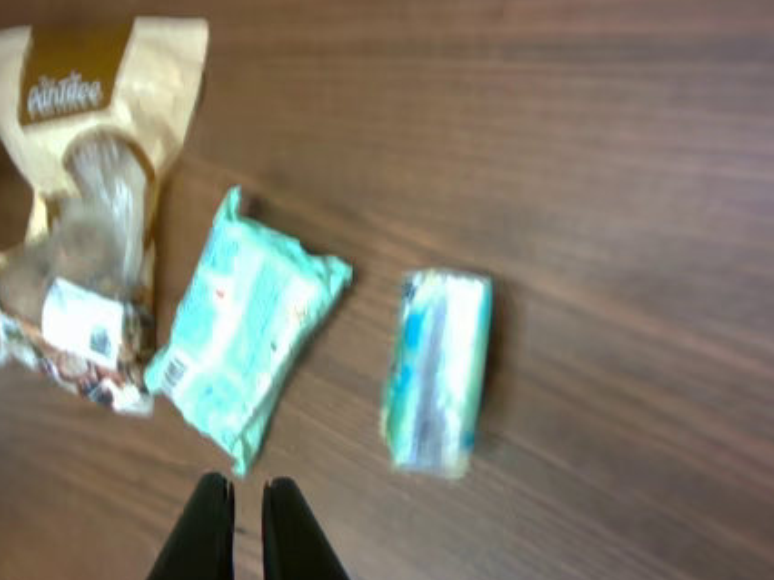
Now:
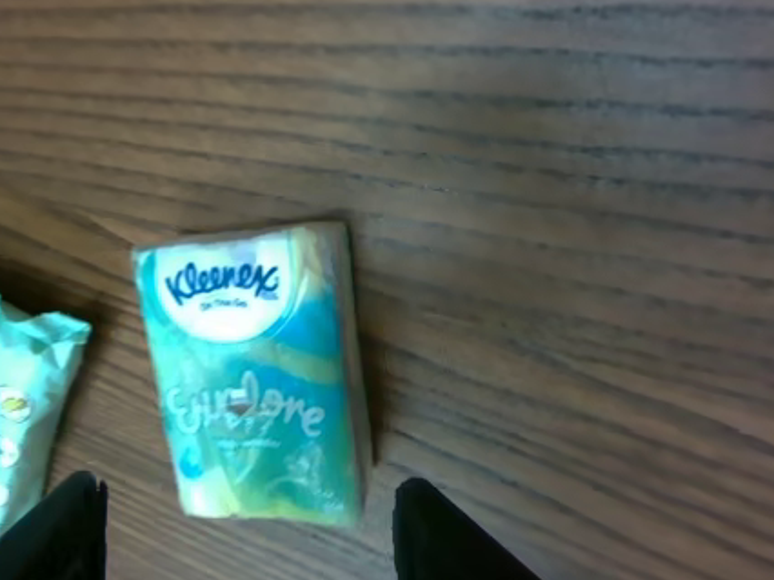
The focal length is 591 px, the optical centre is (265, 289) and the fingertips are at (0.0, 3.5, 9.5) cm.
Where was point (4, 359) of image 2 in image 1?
[298, 282]
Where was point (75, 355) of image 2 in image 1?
[340, 288]
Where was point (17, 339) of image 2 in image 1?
[308, 270]
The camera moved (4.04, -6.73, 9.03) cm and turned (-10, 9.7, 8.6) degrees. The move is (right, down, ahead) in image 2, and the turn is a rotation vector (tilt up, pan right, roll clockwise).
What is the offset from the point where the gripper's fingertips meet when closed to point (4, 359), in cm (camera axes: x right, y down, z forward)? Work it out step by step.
Same point in image 1: (298, 282)
Lens distortion: small
Without the rotation = (298, 282) rotated by (10, -9.7, -8.6) degrees = (188, 180)
Disparity in x = 188 - 4 = 184 px
Pixels from centre = 188 - 265 = -77 px
Depth = (focal length * move right - pixels from centre * move ahead) / disparity = (591 * 4.04 - (-77) * 9.03) / 184 = (2387.64 - (-695.31)) / 184 = 3082.95 / 184 = 16.8 cm
Right of the camera = (x - centre x) * depth / focal length = (4 - 265) * 16.8 / 591 = -7.4 cm
Down from the camera = (y - centre y) * depth / focal length = (359 - 289) * 16.8 / 591 = 2.0 cm
Offset = (right, down, depth) - fingertips = (-7.4, 2.0, 16.8) - (0.0, 3.5, 9.5) = (-7.4, -1.5, 7.3) cm
If I closed now, would that point be between the fingertips? no
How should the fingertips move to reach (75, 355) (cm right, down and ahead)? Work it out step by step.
Same point in image 1: (340, 288)
Lens distortion: small
Without the rotation = (340, 288) rotated by (10, -9.7, -8.6) degrees = (231, 180)
Disparity in y = 180 - 355 = -175 px
Pixels from centre = 180 - 289 = -109 px
Depth = (focal length * move down - pixels from centre * move ahead) / disparity = (591 * (-6.73) - (-109) * 9.03) / (-175) = (-3977.43 - (-984.27)) / (-175) = -2993.16 / (-175) = 17.1 cm
Right of the camera = (x - centre x) * depth / focal length = (75 - 265) * 17.1 / 591 = -5.5 cm
Down from the camera = (y - centre y) * depth / focal length = (355 - 289) * 17.1 / 591 = 1.9 cm
Offset = (right, down, depth) - fingertips = (-5.5, 1.9, 17.1) - (0.0, 3.5, 9.5) = (-5.5, -1.6, 7.6) cm
If I closed now, would that point be between the fingertips? no
